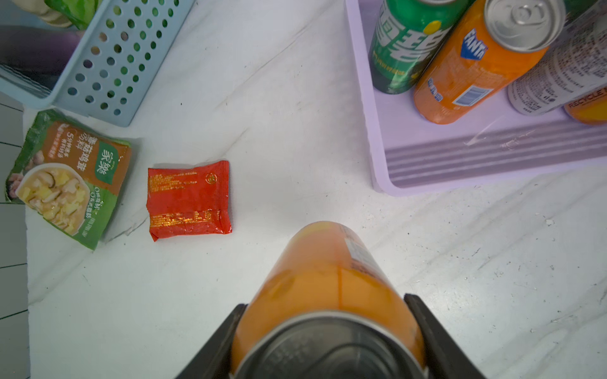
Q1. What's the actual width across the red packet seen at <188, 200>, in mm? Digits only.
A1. 96

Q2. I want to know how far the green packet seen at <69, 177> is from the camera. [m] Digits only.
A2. 0.261

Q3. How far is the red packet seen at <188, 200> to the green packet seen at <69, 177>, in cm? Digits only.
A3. 15.9

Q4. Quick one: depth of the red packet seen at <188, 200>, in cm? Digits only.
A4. 24.5

